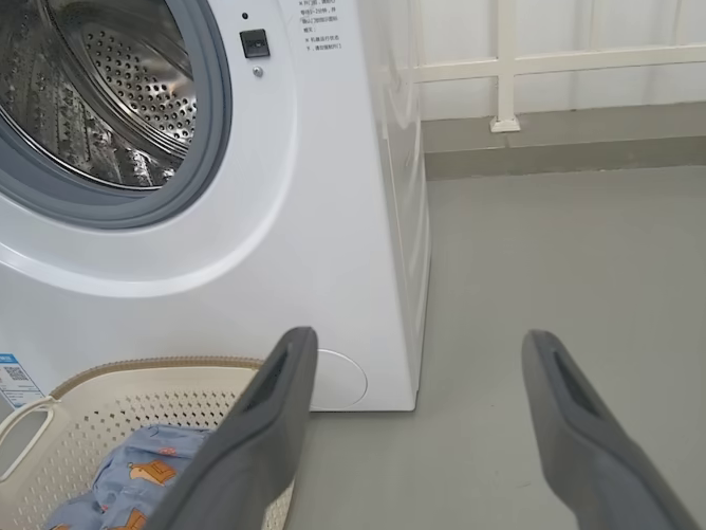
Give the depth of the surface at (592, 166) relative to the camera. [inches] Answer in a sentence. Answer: In this image, the depth of the surface at (592, 166) is roughly 43.8 inches.
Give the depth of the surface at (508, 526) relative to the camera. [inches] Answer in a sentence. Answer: In this image, the depth of the surface at (508, 526) is roughly 19.8 inches.
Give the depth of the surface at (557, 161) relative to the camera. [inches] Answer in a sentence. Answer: In this image, the depth of the surface at (557, 161) is roughly 44.0 inches.
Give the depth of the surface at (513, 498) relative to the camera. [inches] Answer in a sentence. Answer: In this image, the depth of the surface at (513, 498) is roughly 20.6 inches.
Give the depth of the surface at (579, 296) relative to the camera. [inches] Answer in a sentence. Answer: In this image, the depth of the surface at (579, 296) is roughly 30.2 inches.
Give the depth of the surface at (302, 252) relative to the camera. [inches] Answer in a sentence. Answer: In this image, the depth of the surface at (302, 252) is roughly 20.0 inches.
